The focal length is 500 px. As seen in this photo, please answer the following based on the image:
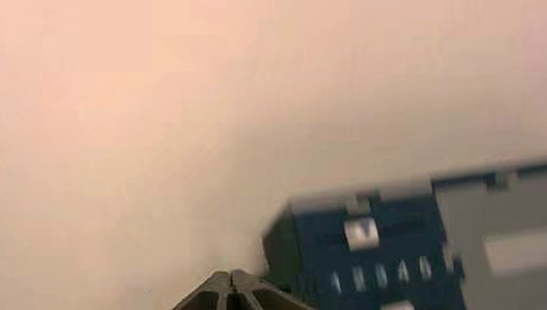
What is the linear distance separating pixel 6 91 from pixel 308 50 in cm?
30.8

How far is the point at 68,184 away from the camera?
1.433 feet

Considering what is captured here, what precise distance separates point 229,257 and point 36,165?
20.0cm

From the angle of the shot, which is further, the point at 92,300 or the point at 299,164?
the point at 299,164

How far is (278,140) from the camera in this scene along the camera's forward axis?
19.14 inches

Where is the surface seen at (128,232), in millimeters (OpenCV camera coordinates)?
(-129, 68, 426)

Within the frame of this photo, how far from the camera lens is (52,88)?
1.564ft

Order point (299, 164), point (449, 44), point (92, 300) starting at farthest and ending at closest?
point (449, 44), point (299, 164), point (92, 300)

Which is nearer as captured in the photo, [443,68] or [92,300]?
[92,300]

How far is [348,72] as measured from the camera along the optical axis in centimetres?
52.9

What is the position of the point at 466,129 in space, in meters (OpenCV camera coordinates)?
(0.184, -0.023, 0.519)

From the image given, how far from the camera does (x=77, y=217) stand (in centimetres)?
42.5

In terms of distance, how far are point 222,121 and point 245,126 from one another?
0.023 meters

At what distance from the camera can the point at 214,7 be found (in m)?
0.543

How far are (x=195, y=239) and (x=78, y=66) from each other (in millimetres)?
217

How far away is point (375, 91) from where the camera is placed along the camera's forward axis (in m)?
0.524

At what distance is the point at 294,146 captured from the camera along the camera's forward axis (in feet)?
1.592

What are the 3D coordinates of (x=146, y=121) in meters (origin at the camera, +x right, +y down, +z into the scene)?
(-0.123, -0.033, 0.475)

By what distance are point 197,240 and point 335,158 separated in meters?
0.153

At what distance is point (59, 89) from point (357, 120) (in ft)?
0.968

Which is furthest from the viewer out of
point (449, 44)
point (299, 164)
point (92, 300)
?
point (449, 44)

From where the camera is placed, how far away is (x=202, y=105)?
0.491 meters

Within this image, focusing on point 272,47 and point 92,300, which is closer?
point 92,300
